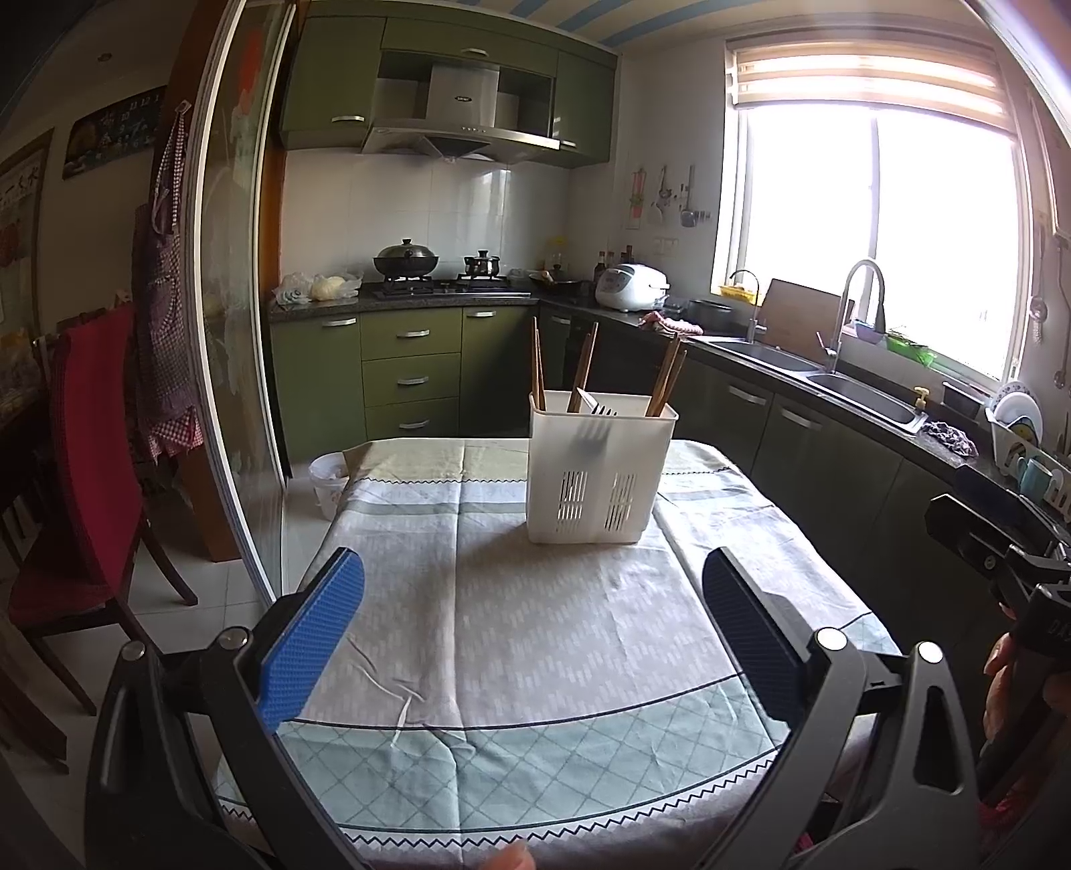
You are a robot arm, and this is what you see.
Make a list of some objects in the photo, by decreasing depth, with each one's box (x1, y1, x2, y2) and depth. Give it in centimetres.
white rice cooker: [595, 264, 669, 312], 164.9 cm
silver range hood: [362, 63, 560, 164], 156.4 cm
white trash bin: [309, 452, 349, 521], 156.3 cm
stainless steel sink: [693, 336, 821, 373], 132.4 cm
wooden cutting board: [758, 278, 840, 363], 132.1 cm
white plastic utensil holder: [526, 391, 677, 543], 40.8 cm

